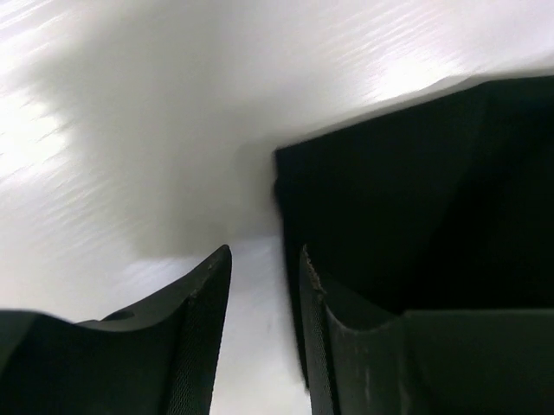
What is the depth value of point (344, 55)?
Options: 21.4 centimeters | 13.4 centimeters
13.4 centimeters
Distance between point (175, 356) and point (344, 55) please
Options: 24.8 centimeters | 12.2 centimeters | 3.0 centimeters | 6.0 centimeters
12.2 centimeters
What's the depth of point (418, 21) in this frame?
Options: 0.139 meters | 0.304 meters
0.139 meters
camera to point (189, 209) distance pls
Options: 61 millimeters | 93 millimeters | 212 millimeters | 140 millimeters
140 millimeters
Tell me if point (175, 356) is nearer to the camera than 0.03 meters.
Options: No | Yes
No
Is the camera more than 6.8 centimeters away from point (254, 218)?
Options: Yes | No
Yes
